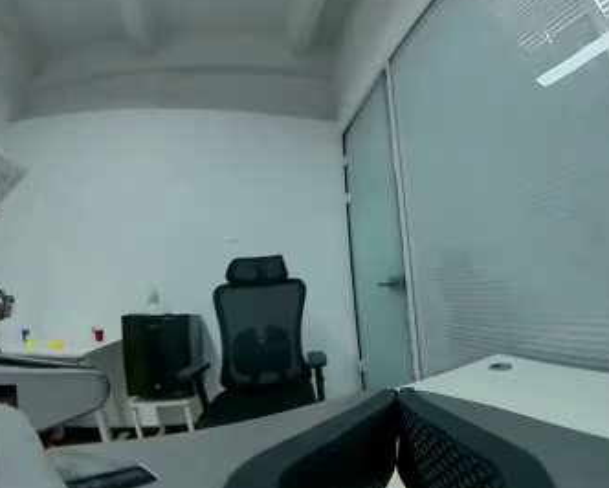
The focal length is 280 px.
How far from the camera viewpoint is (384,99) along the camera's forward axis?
1540 millimetres

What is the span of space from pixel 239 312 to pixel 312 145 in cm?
149.9

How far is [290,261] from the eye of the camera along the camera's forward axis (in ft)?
7.05

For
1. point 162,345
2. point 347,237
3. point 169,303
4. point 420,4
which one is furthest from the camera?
point 347,237

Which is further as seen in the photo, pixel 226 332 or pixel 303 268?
pixel 303 268

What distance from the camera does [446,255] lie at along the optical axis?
1.00 meters

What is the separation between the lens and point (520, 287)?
63.9cm

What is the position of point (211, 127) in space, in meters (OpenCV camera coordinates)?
(-0.786, -0.928, 2.259)

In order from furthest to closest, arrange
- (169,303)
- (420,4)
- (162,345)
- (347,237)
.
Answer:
(347,237), (169,303), (162,345), (420,4)

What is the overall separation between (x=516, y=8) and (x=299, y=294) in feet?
5.25

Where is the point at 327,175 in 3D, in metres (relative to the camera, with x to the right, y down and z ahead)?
(0.175, -0.573, 2.298)

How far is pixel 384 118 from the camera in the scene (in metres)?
1.55

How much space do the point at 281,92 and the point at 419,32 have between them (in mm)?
1533

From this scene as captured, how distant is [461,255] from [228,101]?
230.4 cm

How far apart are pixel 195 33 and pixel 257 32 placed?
0.61 m

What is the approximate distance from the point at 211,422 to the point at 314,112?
94.17 inches

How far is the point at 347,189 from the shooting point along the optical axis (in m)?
2.26

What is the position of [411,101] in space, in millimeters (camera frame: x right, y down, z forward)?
(503, -736, 1241)

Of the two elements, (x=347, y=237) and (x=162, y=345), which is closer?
(x=162, y=345)

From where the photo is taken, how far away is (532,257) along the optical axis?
594 millimetres

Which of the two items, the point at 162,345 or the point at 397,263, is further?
the point at 162,345

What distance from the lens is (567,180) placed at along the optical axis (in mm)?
476

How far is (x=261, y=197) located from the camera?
7.219 ft
